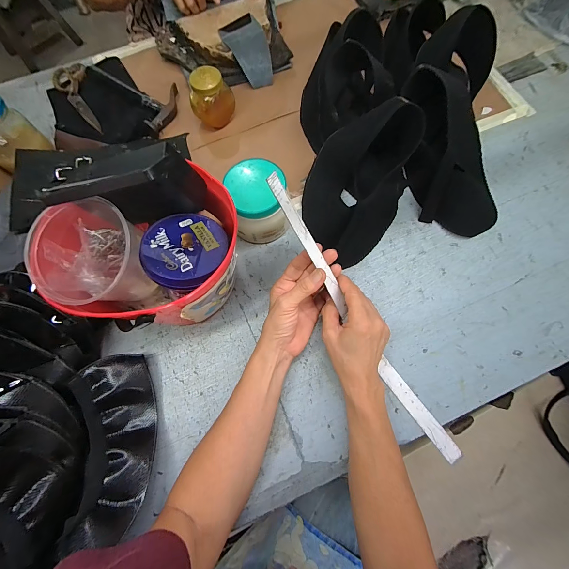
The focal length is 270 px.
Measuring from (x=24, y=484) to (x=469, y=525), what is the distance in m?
0.67

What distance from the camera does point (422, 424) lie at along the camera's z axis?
370 mm

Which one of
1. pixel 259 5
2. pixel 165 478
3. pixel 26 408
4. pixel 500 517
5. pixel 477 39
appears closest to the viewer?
pixel 26 408

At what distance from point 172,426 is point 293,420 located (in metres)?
0.17

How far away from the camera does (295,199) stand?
18.91 inches

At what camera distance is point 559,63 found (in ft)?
1.88

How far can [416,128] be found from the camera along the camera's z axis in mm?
397

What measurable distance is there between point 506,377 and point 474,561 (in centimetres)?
36.2

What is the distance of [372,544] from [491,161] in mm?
605

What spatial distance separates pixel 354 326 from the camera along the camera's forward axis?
335 mm

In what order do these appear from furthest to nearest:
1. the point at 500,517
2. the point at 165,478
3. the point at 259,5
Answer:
the point at 259,5, the point at 500,517, the point at 165,478

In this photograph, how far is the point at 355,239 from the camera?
441 mm

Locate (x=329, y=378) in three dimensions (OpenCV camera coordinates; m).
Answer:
(0.065, 0.135, 0.392)

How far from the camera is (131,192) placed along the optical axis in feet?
0.96

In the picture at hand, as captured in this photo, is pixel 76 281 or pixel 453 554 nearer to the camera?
pixel 76 281

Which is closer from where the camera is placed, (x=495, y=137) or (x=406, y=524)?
(x=406, y=524)

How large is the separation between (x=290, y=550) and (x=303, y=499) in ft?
0.21

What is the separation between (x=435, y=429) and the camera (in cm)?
36.7

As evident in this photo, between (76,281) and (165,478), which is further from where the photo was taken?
(165,478)

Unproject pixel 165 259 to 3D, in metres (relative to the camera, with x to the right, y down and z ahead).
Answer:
(-0.128, -0.026, 0.293)

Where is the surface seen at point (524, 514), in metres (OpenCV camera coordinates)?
(0.432, 0.414, 0.493)

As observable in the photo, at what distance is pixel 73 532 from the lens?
28.7 cm

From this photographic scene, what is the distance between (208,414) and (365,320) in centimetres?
25.1
